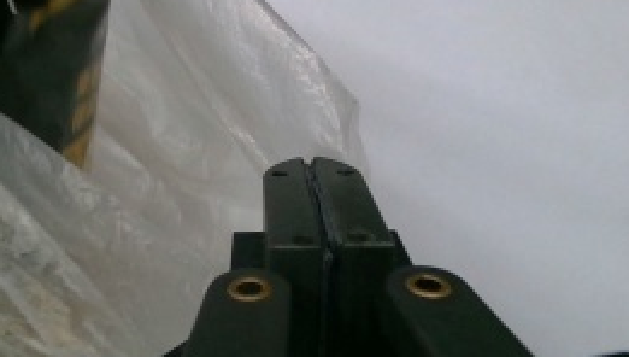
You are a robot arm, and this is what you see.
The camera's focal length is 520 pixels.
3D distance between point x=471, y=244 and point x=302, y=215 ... 5 in
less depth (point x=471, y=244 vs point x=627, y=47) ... Point x=471, y=244
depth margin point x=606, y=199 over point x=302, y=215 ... 5 in
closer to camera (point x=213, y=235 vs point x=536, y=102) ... Point x=213, y=235
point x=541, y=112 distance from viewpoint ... 9 in
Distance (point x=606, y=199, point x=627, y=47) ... 3 in
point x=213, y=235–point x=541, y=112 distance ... 6 in
